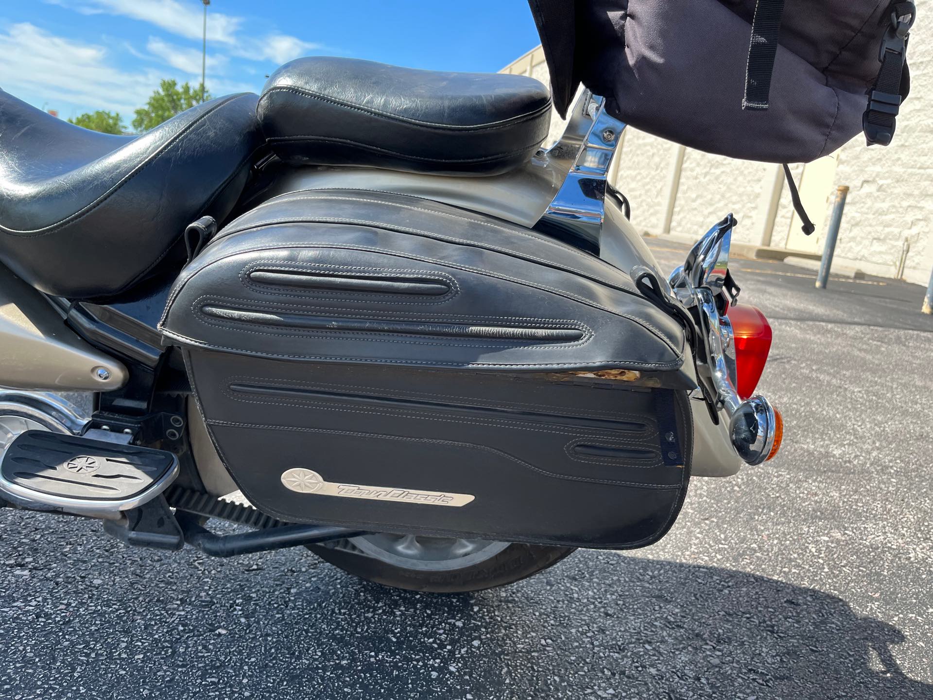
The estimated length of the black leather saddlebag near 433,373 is 20.3 inches.
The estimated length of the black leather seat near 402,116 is 11.8 inches.
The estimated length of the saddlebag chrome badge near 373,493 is 7.4 inches.
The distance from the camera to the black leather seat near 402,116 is 38.8 inches.
